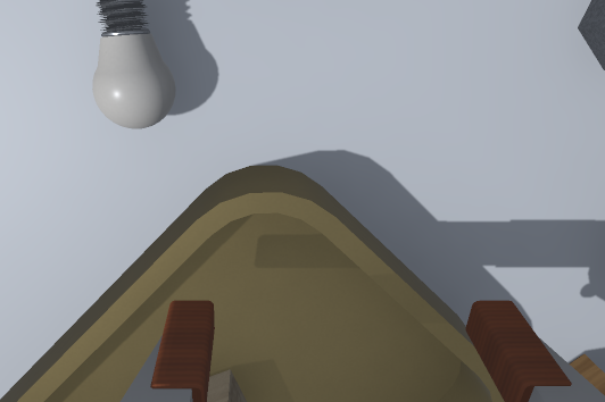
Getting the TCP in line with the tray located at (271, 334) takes 0.7 inches left and 1.1 inches down.
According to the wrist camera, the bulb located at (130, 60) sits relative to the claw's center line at 2.3 inches up.
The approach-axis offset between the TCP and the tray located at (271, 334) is 0.9 inches.
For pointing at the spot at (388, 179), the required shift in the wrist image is up.
